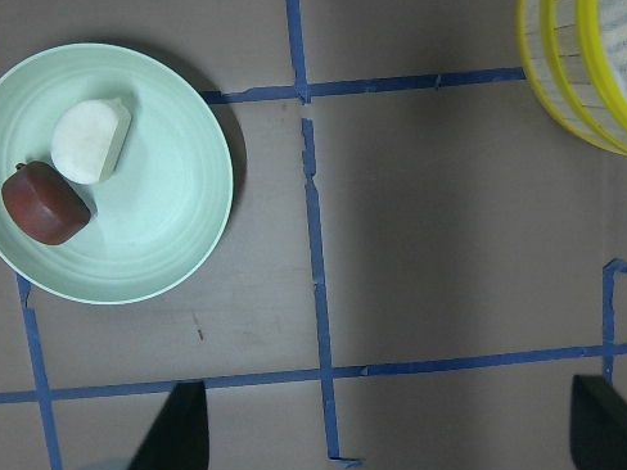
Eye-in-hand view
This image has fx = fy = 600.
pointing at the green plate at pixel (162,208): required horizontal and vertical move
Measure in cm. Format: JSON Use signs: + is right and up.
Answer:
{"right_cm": -15.6, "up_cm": 0.0}
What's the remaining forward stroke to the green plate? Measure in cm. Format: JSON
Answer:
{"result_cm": 31.8}
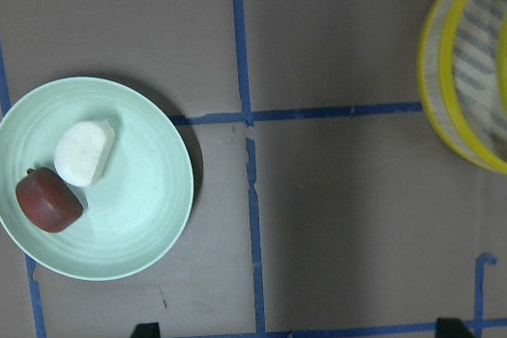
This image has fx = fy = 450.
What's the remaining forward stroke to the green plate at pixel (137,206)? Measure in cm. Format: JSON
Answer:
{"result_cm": 30.6}
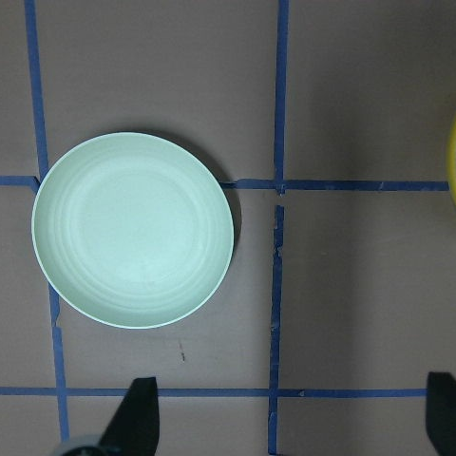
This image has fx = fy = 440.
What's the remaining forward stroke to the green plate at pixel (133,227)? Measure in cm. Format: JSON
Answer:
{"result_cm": 30.5}
